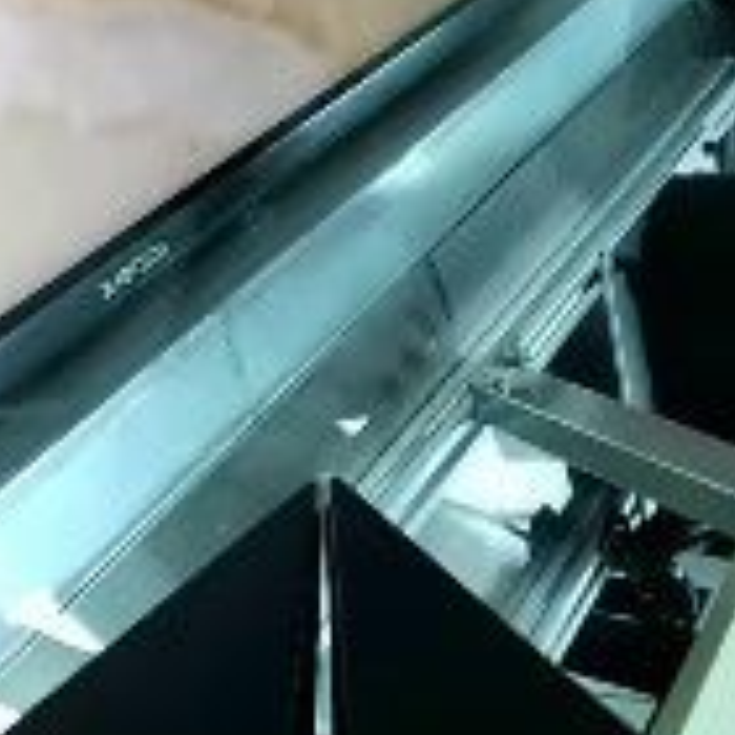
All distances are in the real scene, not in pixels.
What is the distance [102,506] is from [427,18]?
0.249m

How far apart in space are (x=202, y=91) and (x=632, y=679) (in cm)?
42.4

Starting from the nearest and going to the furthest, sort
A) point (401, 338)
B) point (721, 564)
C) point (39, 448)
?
point (39, 448)
point (401, 338)
point (721, 564)

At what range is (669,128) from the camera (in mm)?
662

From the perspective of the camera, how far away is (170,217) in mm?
376

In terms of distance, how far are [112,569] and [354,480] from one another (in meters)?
0.121

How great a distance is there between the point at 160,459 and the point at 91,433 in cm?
2.7

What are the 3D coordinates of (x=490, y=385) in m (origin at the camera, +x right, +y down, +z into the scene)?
(0.047, 0.007, 0.483)

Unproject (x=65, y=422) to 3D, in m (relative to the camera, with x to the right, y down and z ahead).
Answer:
(-0.080, 0.015, 0.334)

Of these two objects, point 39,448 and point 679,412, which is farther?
point 679,412

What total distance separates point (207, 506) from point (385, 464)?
0.095 meters

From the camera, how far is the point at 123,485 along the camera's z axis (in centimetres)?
35.0

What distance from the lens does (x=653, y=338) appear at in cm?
61.2

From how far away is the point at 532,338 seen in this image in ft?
1.700

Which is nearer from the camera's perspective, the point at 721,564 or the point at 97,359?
the point at 97,359

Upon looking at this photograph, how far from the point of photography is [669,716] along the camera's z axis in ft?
2.212

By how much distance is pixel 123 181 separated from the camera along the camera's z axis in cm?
35.9

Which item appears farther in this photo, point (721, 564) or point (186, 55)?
point (721, 564)

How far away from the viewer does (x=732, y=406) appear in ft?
1.992

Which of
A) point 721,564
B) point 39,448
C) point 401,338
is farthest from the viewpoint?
point 721,564

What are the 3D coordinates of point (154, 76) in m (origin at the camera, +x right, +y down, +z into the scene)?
(-0.062, -0.085, 0.365)

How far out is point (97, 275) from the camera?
1.159 feet

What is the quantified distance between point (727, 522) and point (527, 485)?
6.43 inches
